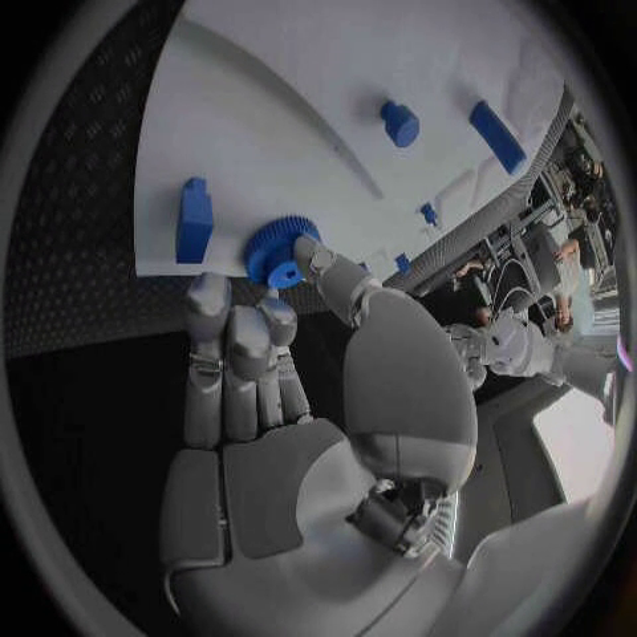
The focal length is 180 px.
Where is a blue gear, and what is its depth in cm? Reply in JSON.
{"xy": [268, 258], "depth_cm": 11.9}
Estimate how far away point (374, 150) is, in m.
0.077
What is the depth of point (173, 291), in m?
0.122
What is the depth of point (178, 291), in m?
0.125
